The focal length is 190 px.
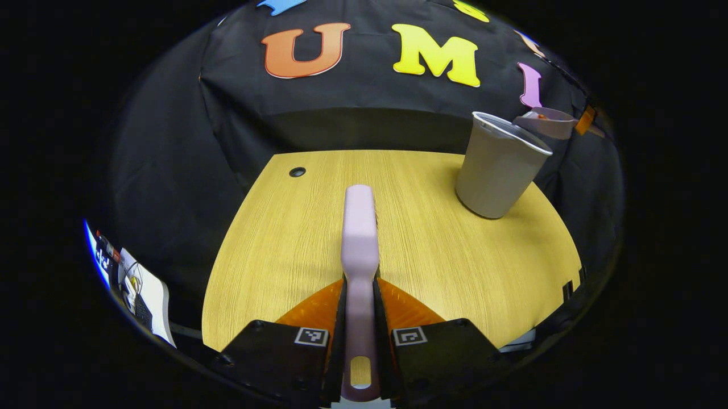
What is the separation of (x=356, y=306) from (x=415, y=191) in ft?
1.242

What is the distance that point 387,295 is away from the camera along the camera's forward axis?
0.116 metres

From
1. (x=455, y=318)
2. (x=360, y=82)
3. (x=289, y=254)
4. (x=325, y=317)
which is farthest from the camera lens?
(x=360, y=82)

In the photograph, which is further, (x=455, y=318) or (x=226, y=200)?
(x=226, y=200)

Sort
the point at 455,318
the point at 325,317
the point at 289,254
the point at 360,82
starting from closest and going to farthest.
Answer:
1. the point at 325,317
2. the point at 455,318
3. the point at 289,254
4. the point at 360,82

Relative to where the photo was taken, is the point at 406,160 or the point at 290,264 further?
the point at 406,160

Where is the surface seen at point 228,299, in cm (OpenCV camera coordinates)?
(-25.3, 19.8, 22.1)

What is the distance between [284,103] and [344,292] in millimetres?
603

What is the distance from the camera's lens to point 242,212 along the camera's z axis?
37.9 centimetres

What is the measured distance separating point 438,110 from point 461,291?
1.957 ft

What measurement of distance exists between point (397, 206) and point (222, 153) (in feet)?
2.094

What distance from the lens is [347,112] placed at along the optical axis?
0.496 m

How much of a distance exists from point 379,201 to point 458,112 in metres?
0.481

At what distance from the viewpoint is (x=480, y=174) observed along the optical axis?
1.044 feet

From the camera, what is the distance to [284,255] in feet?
0.993

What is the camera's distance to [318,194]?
1.394 feet

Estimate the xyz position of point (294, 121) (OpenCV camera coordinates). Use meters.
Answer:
(-0.229, -0.317, 0.500)

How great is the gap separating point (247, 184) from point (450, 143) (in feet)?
2.736

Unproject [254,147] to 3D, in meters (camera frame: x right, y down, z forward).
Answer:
(-0.404, -0.244, 0.545)

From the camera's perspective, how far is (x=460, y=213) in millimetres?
383

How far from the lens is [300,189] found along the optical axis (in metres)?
0.440

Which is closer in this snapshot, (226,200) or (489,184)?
(489,184)

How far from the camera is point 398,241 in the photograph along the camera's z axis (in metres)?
0.332
